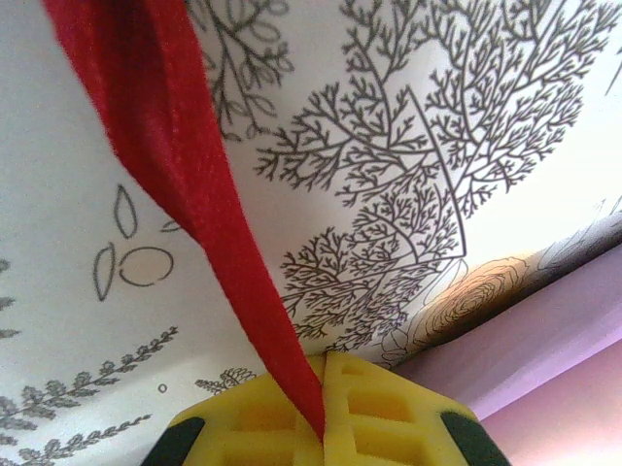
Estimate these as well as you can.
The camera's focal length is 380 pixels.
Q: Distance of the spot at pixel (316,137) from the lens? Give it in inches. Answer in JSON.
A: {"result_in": 2.0}
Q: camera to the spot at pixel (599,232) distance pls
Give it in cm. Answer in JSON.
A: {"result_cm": 11.3}
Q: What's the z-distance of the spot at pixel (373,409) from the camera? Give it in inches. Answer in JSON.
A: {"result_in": 2.9}
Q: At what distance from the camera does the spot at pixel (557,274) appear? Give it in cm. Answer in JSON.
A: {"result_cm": 12.3}
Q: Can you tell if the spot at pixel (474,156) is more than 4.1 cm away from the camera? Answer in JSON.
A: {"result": true}
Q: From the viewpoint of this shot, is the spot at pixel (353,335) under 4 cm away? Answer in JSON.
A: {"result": false}
